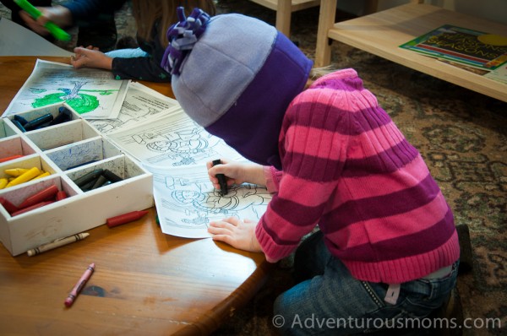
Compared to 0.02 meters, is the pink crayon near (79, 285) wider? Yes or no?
no
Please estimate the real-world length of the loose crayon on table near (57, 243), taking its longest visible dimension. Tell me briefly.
Around 0.092 meters long.
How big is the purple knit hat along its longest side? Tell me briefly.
About 0.253 meters.
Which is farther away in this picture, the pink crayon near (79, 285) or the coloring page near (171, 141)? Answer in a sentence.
It's the coloring page.
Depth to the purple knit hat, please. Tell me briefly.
Roughly 1.061 meters.
